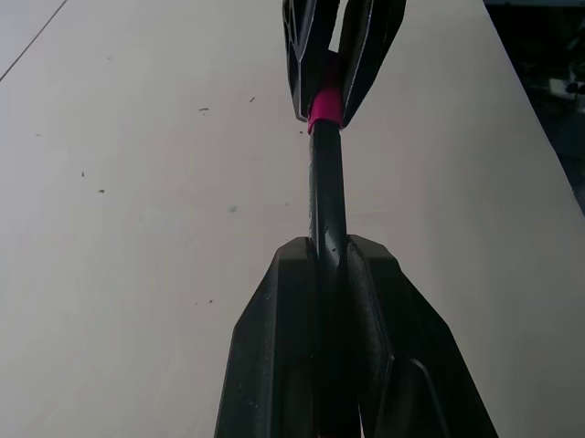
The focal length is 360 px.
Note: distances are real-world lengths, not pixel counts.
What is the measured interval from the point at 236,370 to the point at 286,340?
0.010 m

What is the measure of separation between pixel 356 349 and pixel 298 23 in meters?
0.089

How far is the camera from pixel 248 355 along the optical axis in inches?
2.42

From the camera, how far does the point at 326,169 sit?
0.324 ft

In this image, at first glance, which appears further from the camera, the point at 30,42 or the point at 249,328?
the point at 30,42

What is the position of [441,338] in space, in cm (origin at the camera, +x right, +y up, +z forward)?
(2.6, -2.0, 6.1)

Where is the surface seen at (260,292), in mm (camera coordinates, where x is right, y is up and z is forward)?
(-6, -15, 74)

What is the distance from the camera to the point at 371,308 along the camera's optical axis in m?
0.065

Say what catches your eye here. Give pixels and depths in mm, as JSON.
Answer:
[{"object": "marker", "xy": [326, 192], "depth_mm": 95}]

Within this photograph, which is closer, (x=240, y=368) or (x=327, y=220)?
(x=240, y=368)

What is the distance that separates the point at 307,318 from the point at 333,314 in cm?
1.8

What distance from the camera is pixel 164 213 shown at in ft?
0.636

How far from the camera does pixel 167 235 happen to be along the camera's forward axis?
0.186m

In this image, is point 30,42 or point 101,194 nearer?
point 101,194

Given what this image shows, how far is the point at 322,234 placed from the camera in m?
0.089

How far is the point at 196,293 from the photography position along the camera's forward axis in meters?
0.168

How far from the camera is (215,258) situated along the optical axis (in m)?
0.178

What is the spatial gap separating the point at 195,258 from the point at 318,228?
0.105 metres
